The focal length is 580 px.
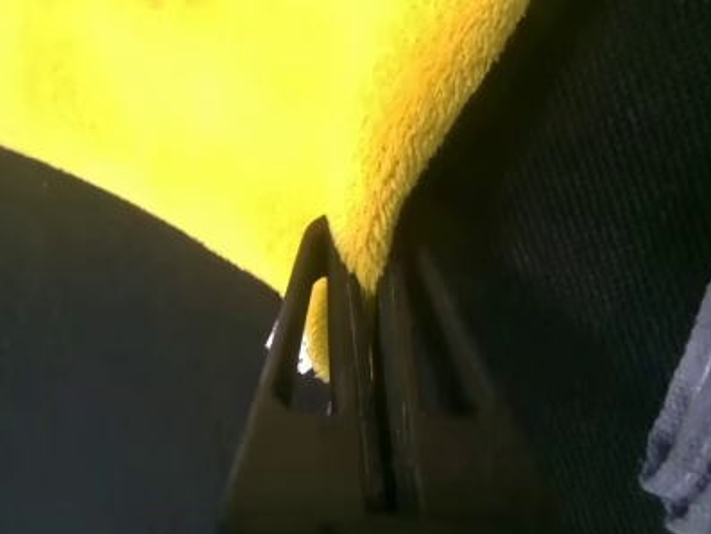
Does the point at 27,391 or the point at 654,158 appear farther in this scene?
the point at 27,391

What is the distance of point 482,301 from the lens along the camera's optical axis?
0.459 feet

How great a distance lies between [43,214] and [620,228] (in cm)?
16.6

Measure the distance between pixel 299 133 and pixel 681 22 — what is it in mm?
78

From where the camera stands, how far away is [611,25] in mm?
115

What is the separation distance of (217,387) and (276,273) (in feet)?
0.178

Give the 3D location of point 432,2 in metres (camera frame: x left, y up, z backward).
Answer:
(-0.014, 0.050, -0.110)

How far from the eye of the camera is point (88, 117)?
154mm

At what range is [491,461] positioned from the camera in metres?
0.077

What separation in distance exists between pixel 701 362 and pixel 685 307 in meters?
0.013

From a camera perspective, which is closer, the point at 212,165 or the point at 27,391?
the point at 212,165

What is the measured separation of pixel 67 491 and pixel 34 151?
5.26 inches

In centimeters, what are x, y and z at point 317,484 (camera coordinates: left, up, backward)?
(0.5, -2.7, -7.4)

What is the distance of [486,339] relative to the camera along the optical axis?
0.142 metres

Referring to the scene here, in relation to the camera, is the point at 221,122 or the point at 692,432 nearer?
the point at 692,432

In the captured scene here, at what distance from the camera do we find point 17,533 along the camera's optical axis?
0.778ft

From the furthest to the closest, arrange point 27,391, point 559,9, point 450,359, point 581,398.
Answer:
point 27,391, point 581,398, point 559,9, point 450,359

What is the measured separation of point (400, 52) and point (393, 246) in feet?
0.124

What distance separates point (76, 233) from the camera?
17.9 centimetres

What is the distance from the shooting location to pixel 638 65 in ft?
0.379

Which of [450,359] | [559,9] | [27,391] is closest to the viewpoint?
[450,359]

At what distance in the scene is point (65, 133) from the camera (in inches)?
6.23

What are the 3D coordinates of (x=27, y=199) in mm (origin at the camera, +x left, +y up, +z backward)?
(107, 22, -181)
